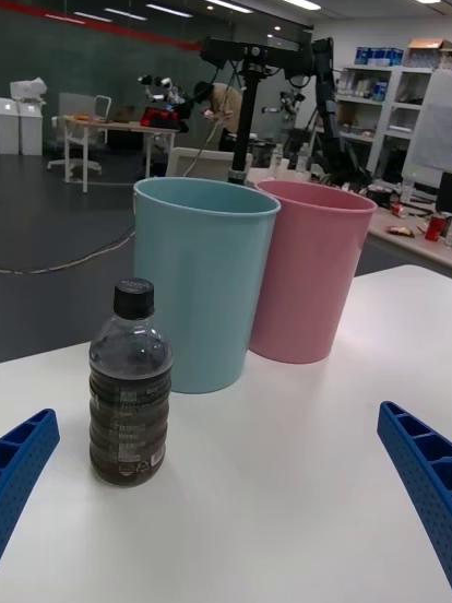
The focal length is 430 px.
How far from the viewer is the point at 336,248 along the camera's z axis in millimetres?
526

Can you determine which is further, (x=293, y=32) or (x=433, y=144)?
(x=293, y=32)

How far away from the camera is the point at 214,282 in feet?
1.45

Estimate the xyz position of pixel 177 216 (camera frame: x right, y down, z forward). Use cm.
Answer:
(-4.7, -8.2, 41.3)

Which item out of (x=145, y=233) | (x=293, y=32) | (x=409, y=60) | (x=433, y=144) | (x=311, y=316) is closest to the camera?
(x=145, y=233)

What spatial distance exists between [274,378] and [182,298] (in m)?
0.19

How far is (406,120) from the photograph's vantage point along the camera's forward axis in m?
6.76

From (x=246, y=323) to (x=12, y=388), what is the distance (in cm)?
27.2

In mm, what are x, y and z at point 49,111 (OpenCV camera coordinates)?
(-2579, -2772, 6177)

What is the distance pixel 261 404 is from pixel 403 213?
195.5 cm

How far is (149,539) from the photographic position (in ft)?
1.09

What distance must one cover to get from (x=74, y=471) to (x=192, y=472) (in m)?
0.11

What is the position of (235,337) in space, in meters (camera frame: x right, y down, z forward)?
(0.011, 0.041, 0.496)

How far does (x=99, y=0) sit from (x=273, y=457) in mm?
7527

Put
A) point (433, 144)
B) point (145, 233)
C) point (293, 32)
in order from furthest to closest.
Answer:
point (293, 32) > point (433, 144) > point (145, 233)

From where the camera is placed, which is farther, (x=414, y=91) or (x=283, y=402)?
(x=414, y=91)

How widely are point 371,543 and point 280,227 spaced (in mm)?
341

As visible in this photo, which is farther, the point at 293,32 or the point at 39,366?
the point at 293,32

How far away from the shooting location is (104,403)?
339mm

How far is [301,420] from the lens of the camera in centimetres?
49.1

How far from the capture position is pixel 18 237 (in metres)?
3.19

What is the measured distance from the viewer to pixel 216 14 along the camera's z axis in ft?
23.12

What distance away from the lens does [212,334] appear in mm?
475
